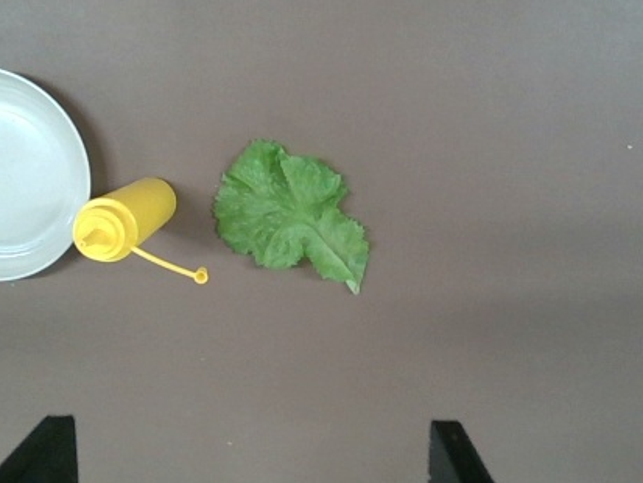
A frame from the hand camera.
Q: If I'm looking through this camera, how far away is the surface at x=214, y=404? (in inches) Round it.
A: Close to 24 inches.
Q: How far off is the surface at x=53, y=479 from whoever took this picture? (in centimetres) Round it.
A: I'd estimate 14 centimetres.
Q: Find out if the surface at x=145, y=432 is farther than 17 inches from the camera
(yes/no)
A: yes
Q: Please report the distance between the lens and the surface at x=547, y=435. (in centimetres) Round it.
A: It's roughly 63 centimetres from the lens.
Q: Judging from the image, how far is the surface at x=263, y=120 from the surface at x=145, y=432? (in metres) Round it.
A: About 0.34 metres apart.
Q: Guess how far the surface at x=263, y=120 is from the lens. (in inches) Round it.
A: 22 inches, roughly.
